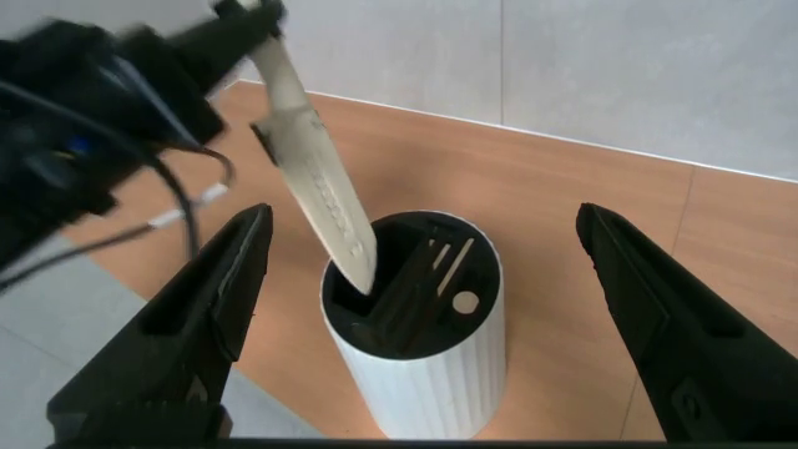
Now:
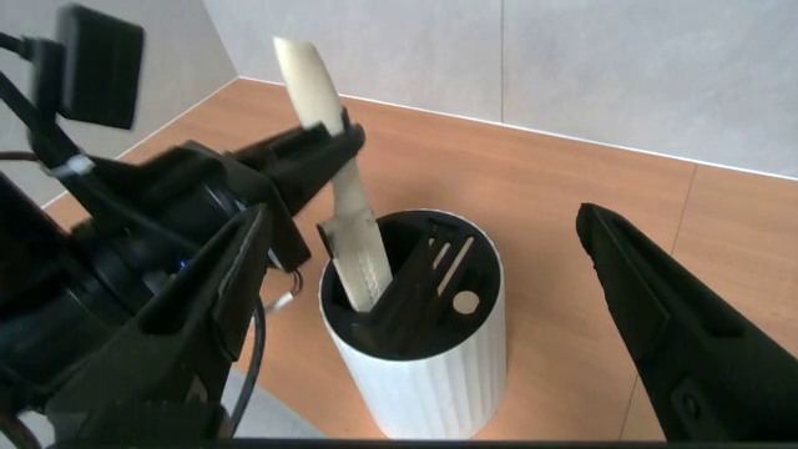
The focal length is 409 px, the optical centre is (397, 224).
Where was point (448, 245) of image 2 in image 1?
[448, 246]
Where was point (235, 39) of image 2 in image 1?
hidden
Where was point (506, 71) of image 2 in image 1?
[507, 73]
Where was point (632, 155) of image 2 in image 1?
[632, 157]
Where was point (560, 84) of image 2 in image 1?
[560, 86]
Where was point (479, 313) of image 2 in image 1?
[478, 313]
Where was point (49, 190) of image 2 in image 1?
hidden
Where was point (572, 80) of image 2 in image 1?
[572, 82]
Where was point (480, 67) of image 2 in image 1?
[481, 69]
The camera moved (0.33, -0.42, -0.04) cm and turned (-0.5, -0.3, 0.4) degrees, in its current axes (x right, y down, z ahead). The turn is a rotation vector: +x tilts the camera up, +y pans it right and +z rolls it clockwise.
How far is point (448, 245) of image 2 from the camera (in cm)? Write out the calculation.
In image 1: (448, 246)
Lens distortion: small
Corrected for the turn = (448, 246) rotated by (0.5, 0.3, -0.4) degrees = (450, 242)
Disparity in y = 242 - 245 = -3 px, too small to triangulate
Depth ≈ 34.5 cm
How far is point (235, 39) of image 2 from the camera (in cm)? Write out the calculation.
In image 1: hidden, so can't triangulate
Depth ≈ 106.1 cm
